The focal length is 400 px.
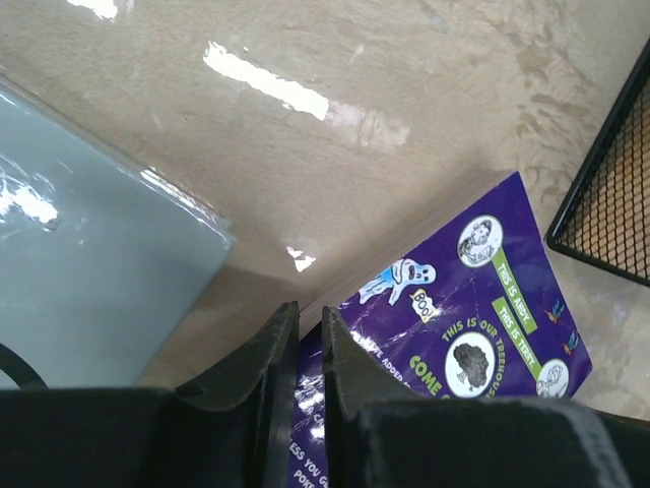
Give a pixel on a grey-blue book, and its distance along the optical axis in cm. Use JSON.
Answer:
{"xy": [92, 264], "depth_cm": 11.0}

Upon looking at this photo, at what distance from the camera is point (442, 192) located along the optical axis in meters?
0.18

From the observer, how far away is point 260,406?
0.07 meters

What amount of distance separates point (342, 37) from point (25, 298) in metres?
0.12

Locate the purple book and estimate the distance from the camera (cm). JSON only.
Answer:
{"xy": [457, 325], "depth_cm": 16.9}

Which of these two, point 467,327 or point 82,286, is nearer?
point 82,286

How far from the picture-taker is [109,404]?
3.2 centimetres

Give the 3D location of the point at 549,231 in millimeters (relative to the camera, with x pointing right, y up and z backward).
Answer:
(119, 9, -214)

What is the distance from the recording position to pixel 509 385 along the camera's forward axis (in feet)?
0.61

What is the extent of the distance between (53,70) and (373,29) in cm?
10.0

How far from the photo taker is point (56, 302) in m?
0.11

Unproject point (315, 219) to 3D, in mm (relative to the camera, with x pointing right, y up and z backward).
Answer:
(-6, 11, -156)

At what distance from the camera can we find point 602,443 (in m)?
0.03

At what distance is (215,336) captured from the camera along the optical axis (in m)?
0.16

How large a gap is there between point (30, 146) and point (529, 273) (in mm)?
190

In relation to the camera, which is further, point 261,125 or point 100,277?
point 261,125

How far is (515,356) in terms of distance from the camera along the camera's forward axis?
18.6cm

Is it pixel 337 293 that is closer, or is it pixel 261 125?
pixel 261 125

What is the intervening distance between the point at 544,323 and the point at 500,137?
92 mm
